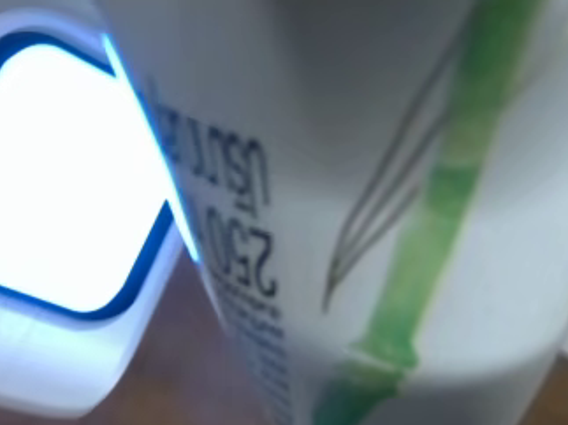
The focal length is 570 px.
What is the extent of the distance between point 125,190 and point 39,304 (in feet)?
0.154

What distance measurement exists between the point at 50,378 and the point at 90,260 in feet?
0.187

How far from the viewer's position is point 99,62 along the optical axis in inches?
8.50

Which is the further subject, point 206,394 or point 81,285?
point 206,394

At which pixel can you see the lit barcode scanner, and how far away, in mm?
[20, 227], 205 mm

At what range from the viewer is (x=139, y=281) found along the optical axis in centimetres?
21.8

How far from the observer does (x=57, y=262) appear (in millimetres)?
208

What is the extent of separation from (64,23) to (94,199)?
0.062 metres

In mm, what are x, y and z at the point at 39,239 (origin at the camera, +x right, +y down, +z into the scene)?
(-80, 9, 206)

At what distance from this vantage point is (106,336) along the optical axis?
0.215 meters

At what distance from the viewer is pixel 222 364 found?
11.41 inches

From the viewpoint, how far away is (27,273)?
0.204 metres

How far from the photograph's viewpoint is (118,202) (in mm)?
216

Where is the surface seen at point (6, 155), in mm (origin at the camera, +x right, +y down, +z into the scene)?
(-90, -19, 205)

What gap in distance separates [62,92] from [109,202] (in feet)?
0.135

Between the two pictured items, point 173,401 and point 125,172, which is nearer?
point 125,172

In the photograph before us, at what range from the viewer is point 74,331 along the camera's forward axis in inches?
8.26

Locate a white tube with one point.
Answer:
(405, 157)
